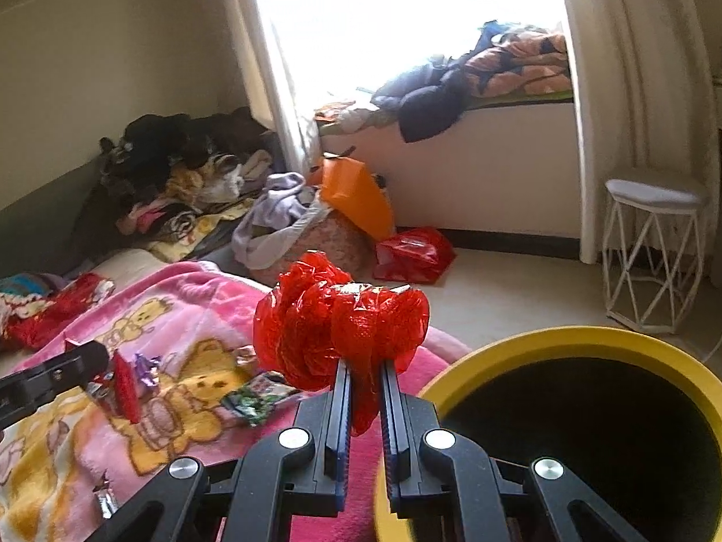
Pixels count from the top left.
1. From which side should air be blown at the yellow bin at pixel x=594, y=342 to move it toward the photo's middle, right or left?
right
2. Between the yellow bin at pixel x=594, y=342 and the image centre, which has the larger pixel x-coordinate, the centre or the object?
the object
